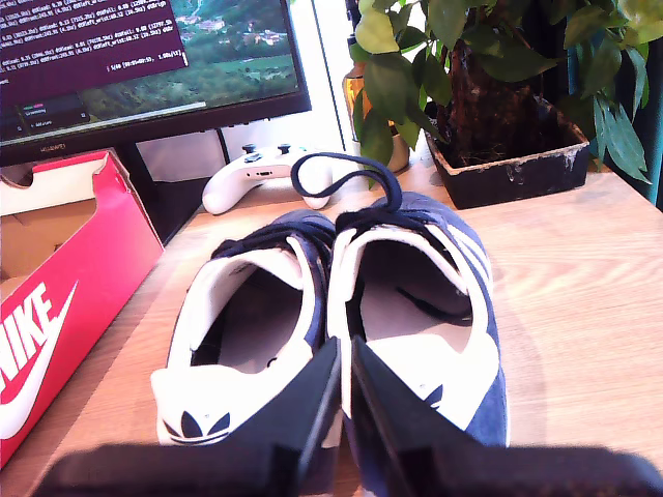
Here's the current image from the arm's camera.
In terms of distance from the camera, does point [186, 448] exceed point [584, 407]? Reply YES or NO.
NO
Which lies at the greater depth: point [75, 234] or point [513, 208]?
point [513, 208]
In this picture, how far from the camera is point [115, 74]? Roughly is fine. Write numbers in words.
forty-five centimetres
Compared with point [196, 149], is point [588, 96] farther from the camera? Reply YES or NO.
NO
